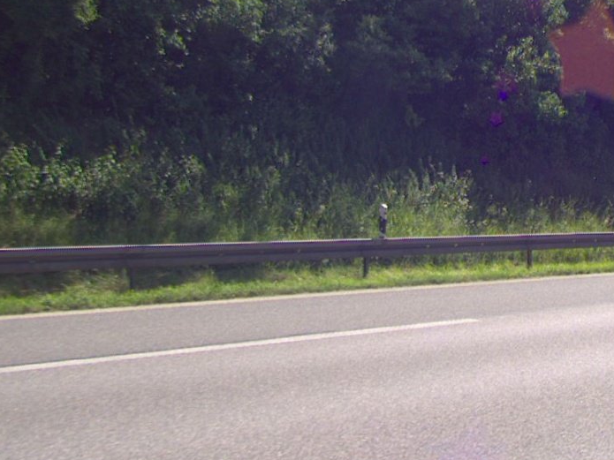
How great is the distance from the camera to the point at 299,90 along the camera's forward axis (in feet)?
73.4

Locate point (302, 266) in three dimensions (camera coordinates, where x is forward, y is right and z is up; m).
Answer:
(17.58, -0.04, -0.69)

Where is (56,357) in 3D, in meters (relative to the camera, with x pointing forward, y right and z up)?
(8.54, -2.21, -1.10)

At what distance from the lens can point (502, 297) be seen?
12.7m

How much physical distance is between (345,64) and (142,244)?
896 cm

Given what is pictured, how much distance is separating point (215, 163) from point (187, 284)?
646 cm

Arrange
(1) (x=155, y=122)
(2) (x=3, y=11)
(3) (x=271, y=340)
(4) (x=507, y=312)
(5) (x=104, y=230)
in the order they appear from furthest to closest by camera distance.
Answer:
1. (1) (x=155, y=122)
2. (2) (x=3, y=11)
3. (5) (x=104, y=230)
4. (4) (x=507, y=312)
5. (3) (x=271, y=340)

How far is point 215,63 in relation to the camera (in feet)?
69.0

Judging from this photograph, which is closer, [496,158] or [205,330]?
[205,330]

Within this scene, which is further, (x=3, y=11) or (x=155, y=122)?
(x=155, y=122)

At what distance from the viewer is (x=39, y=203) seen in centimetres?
1683

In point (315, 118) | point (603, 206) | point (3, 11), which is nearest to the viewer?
point (3, 11)

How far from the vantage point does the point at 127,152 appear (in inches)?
712

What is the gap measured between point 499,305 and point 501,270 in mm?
4367

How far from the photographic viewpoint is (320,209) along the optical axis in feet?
61.0

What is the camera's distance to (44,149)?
18262 millimetres

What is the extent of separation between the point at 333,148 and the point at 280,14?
344cm

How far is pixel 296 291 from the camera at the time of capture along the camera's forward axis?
13682 mm

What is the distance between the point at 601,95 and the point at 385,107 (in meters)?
8.97

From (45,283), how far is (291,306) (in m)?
4.90

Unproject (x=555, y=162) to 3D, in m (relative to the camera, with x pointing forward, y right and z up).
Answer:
(25.83, 7.53, 1.96)

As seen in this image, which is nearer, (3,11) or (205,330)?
(205,330)

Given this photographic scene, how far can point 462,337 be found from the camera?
9172 mm
